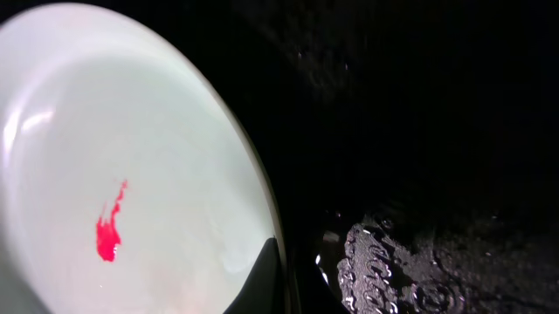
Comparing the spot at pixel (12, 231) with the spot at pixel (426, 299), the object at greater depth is the spot at pixel (12, 231).
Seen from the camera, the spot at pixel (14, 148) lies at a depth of 13.8cm.
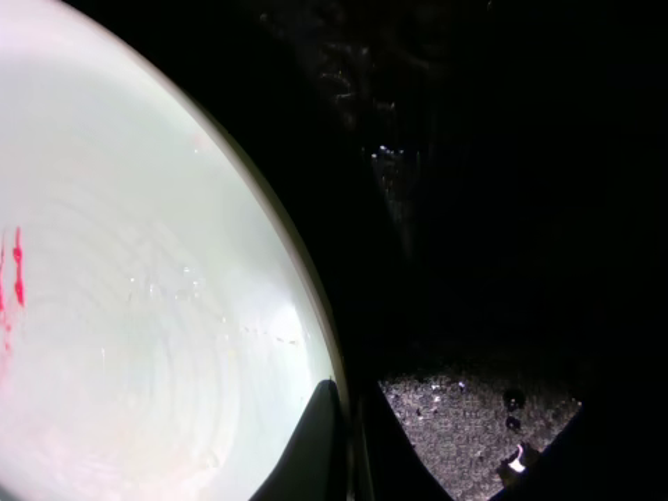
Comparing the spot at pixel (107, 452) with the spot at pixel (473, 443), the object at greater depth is the spot at pixel (107, 452).
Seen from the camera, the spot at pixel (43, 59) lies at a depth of 10.2cm.
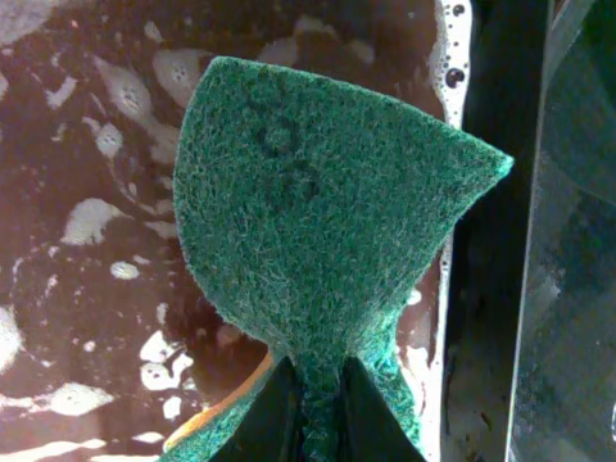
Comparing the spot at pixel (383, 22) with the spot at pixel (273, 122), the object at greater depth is the spot at pixel (383, 22).
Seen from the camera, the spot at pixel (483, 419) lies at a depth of 12.6cm.
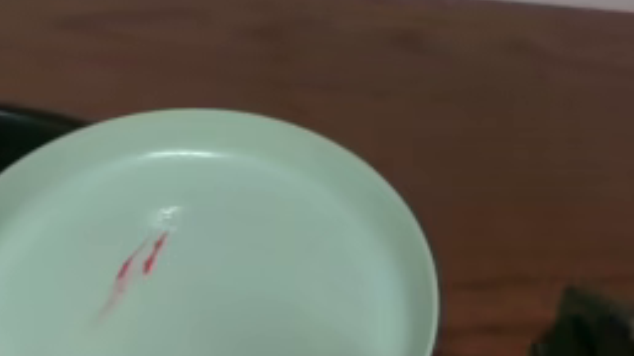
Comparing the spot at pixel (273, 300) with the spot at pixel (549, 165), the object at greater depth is the spot at pixel (549, 165).
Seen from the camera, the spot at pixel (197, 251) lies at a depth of 32.6cm.
